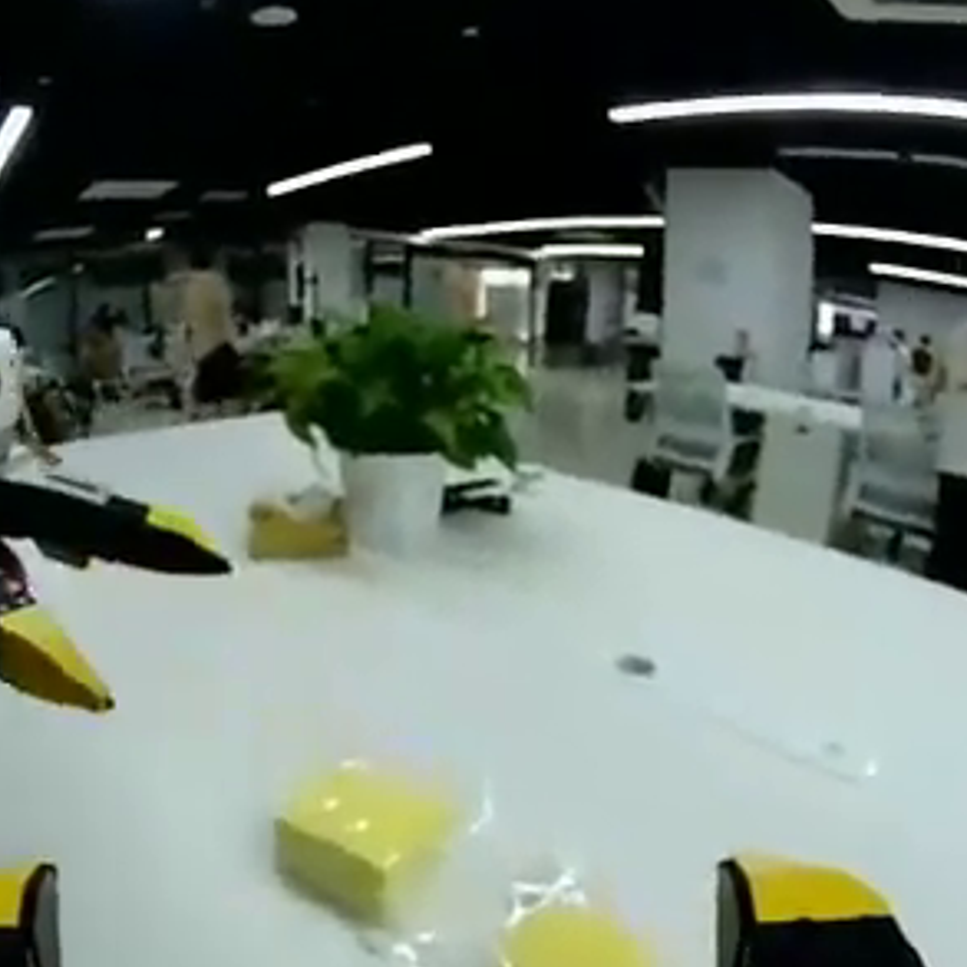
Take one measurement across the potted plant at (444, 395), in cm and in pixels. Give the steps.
Real size ≈ 24.8 cm
Edges: (342, 453), (506, 361)
Apparent size = sqrt((506 - 342)^2 + (453 - 361)^2) = 188 px
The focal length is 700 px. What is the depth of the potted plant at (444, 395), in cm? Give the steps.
Distance from the camera = focal length * real size / apparent size = 700 * 24.8 / 188 = 92.3 cm
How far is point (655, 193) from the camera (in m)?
5.069
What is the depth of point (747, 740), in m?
0.502
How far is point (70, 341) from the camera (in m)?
5.321
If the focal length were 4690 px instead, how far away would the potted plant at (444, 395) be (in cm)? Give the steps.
Distance from the camera = focal length * real size / apparent size = 4690 * 24.8 / 188 = 618.7 cm
